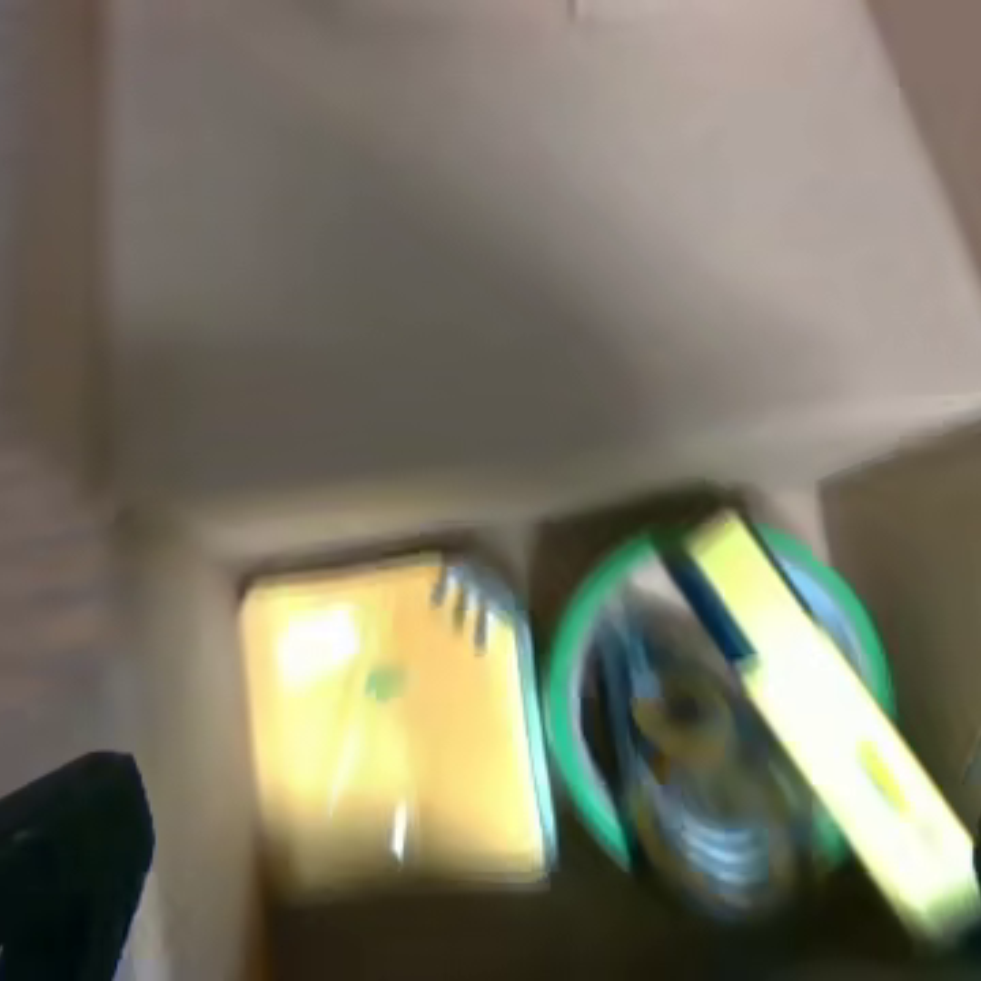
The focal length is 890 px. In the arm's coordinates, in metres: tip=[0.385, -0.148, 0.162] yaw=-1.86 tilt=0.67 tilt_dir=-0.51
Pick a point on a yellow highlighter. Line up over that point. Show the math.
Yellow highlighter: at (807, 693)
Spot straight below the gripper: (452, 717)
Gap right in the image ≈ 0.081 m
Gap up in the image ≈ 0.009 m
Image right, in the arm's axes = (cos(yaw), sin(yaw)) = (cos(-1.86), sin(-1.86)) = (-0.285, -0.958)
Image up, in the arm's axes = (-sin(yaw), cos(yaw)) = (0.958, -0.285)
Move = gap right × image right + gap up × image up = 0.081 × (-0.285, -0.958) + 0.009 × (0.958, -0.285) = (-0.014, -0.080) m
Goal = tip + move = (0.385, -0.148) + (-0.014, -0.080) = (0.371, -0.228) m
Distance to move = √((-0.014)² + (-0.080)²) = 0.081 m
Already lined up (within 0.02 m)? 0.081 ≥ 0.02, so no
